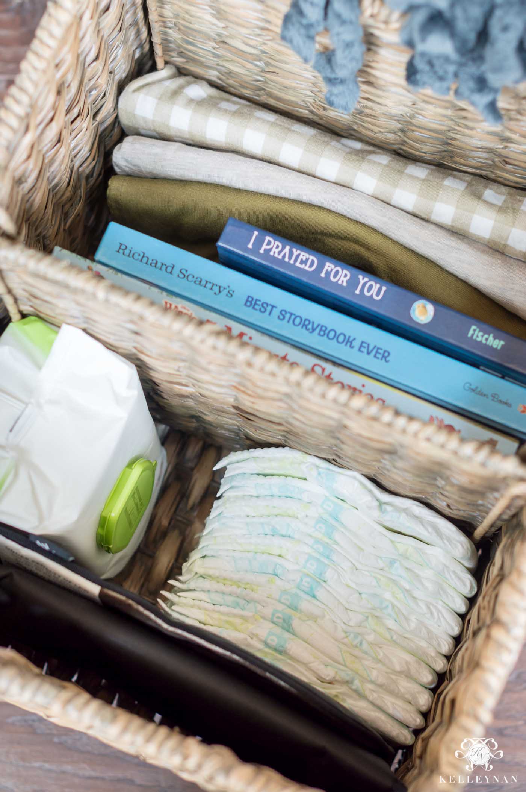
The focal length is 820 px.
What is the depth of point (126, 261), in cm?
51.6
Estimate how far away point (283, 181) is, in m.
0.521
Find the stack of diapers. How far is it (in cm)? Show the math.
Position in the image: (331, 584)
Edge pixels: (213, 507), (445, 660)
Size in pixels = √((445 - 213)² + (660 - 507)²) = 278 px
True size ≈ 16.4 cm
Depth = focal length × true size / size in pixels = 820 × 16.4 / 278 = 48.4 cm
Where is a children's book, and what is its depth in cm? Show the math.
Position in the image: (306, 361)
Edge pixels: (56, 250), (515, 450)
Size in pixels = √((515 - 56)² + (450 - 250)²) = 501 px
True size ≈ 29.4 cm
Depth = focal length × true size / size in pixels = 820 × 29.4 / 501 = 48.1 cm
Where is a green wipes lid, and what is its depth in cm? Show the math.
Position in the image: (126, 505)
Edge pixels: (106, 551), (146, 459)
Size in pixels = √((146 - 106)² + (551 - 459)²) = 100 px
True size ≈ 6.2 cm
Depth = focal length × true size / size in pixels = 820 × 6.2 / 100 = 50.8 cm
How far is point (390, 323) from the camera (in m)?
0.493
